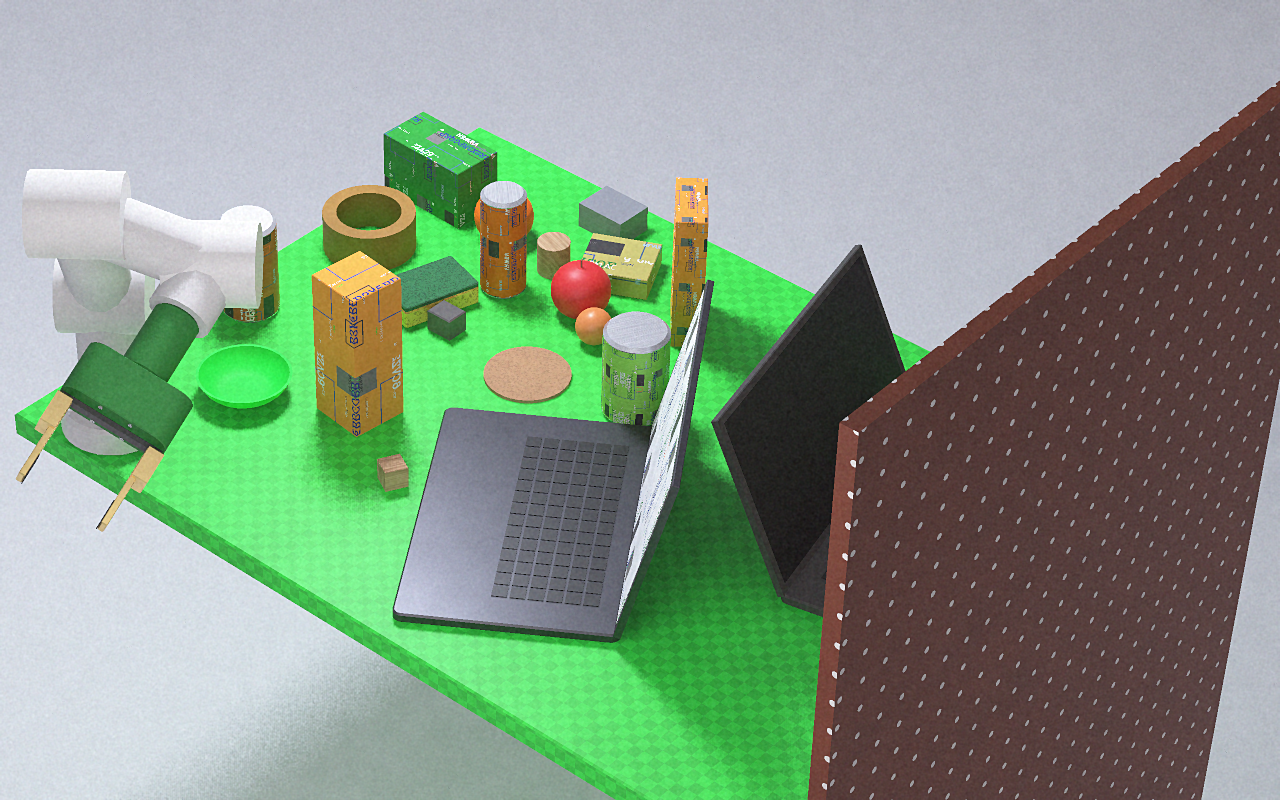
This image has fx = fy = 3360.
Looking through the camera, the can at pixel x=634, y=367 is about 3.6 metres away.
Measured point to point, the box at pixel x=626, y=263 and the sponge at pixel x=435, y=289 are 0.2 metres apart.
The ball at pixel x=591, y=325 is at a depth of 3.8 metres.
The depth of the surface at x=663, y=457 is 3.4 metres.
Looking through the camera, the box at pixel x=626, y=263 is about 3.9 metres away.
